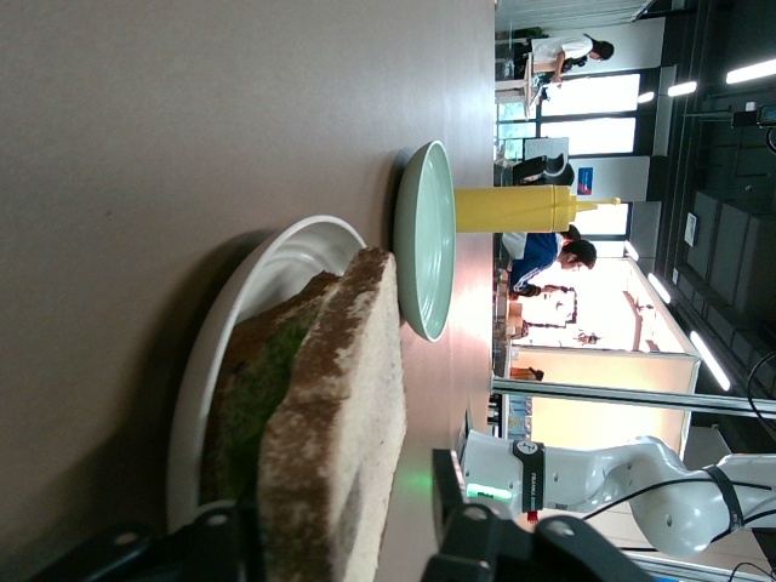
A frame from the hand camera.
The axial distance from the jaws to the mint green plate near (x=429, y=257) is 38 cm.
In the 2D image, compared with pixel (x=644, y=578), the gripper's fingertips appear higher.
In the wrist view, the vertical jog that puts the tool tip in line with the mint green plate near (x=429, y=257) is 7 cm up.
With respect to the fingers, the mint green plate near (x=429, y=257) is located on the right.
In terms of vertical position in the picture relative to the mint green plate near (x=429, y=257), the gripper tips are further down.
